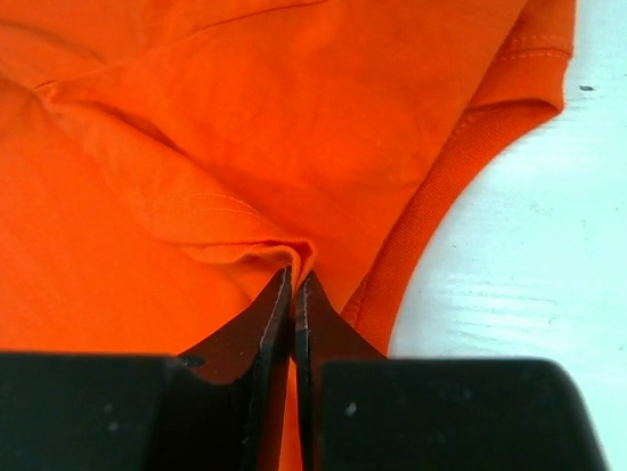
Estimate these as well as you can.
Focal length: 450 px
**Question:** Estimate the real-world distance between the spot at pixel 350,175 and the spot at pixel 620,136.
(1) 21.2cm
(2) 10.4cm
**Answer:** (2) 10.4cm

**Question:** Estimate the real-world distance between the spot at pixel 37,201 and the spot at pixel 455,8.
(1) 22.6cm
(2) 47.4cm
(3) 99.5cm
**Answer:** (1) 22.6cm

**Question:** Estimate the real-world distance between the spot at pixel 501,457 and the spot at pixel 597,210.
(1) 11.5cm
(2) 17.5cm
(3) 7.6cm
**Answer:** (2) 17.5cm

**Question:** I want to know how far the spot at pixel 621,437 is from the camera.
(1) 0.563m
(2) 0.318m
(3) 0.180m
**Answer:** (3) 0.180m

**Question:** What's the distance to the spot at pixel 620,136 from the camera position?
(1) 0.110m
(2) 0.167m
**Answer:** (2) 0.167m

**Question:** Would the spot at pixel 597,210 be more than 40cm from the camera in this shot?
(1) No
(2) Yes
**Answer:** (1) No

